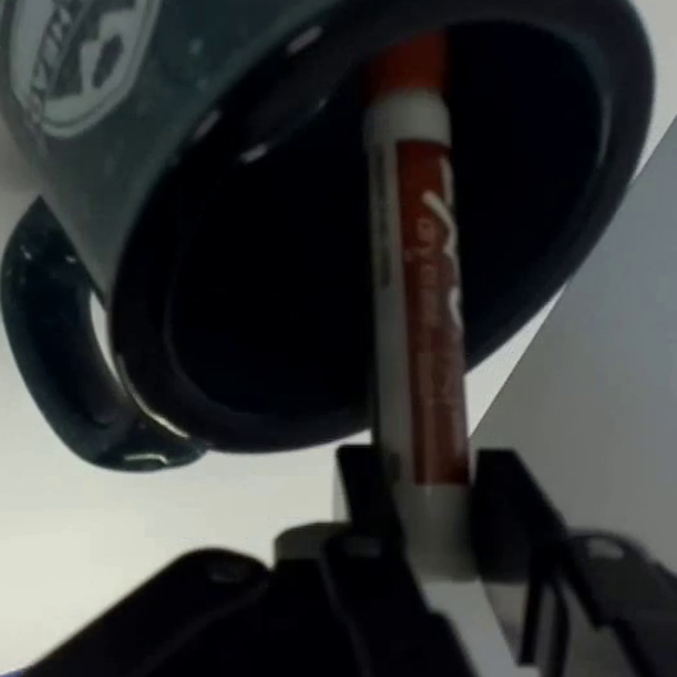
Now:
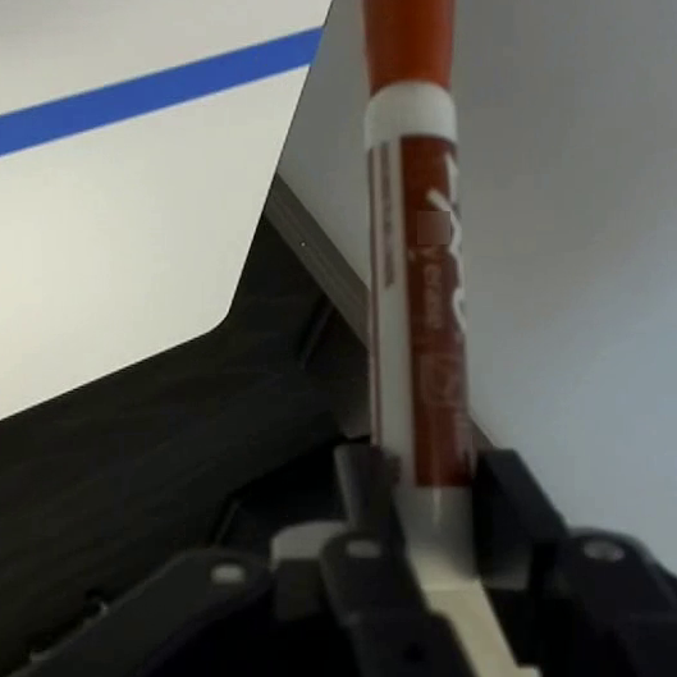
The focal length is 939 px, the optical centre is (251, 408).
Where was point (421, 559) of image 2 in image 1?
moved
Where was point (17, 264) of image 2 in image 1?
out of view
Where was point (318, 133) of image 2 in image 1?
hidden
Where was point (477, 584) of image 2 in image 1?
moved
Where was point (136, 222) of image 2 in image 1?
out of view
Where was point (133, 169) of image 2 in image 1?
hidden
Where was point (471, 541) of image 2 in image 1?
on the gripper
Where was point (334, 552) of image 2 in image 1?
on the gripper
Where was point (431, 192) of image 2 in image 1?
moved
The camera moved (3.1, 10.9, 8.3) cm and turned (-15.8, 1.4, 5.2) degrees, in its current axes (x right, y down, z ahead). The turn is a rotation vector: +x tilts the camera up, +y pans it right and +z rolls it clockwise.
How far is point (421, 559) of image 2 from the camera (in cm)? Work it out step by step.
Match in image 1: it moved, so can't triangulate
Depth ≈ 15.9 cm
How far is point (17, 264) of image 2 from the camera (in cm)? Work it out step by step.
Match in image 1: out of view, so can't triangulate
Depth ≈ 47.1 cm
